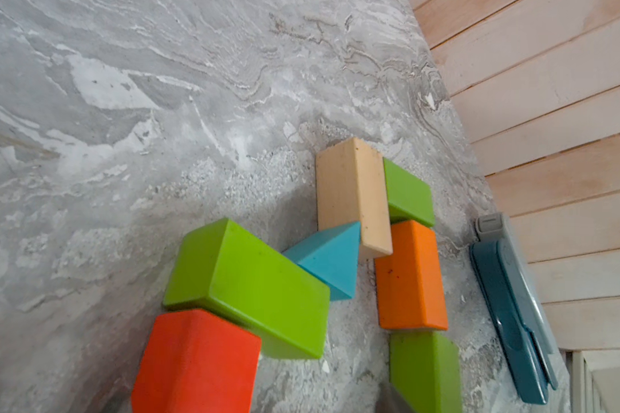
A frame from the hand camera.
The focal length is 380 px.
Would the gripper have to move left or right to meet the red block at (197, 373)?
left
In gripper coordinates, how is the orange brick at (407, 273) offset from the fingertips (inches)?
right by 3.7, down by 2.5, forward by 4.9
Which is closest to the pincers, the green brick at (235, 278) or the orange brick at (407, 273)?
green brick
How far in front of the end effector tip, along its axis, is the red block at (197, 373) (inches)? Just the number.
0.7
